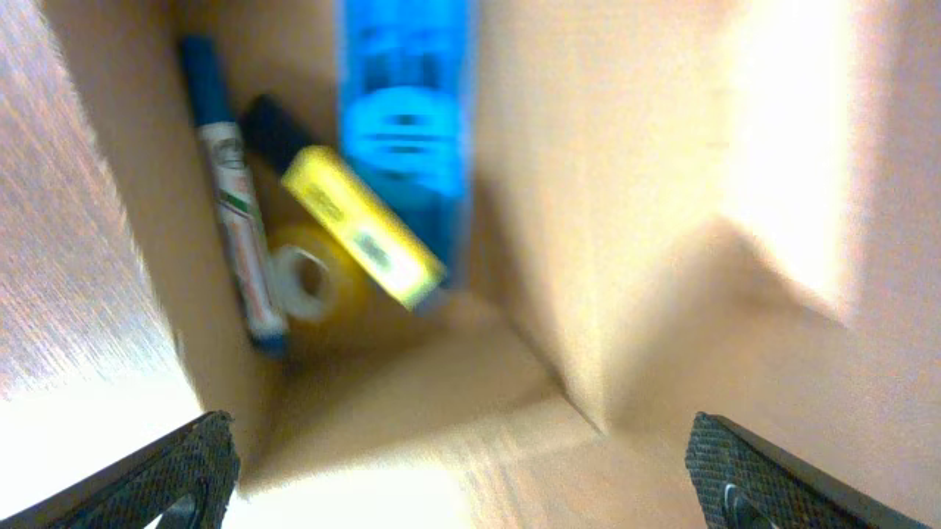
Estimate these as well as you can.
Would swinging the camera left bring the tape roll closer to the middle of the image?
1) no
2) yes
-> 2
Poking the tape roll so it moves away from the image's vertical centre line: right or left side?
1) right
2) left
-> 1
